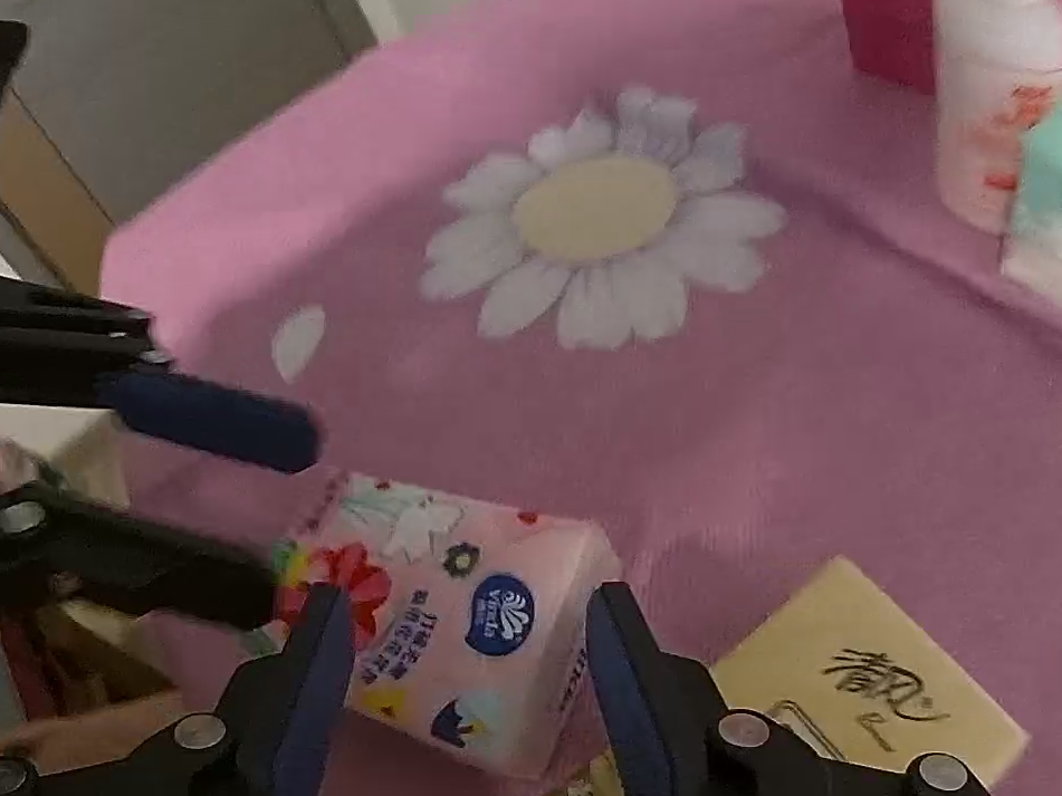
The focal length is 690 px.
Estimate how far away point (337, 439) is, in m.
0.21
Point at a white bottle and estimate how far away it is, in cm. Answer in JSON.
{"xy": [979, 29], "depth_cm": 12.1}
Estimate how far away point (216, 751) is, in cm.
7.0
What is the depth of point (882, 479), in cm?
13.8
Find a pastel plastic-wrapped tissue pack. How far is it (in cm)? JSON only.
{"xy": [465, 594], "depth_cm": 13.4}
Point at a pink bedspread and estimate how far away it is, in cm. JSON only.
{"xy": [868, 398], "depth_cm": 15.0}
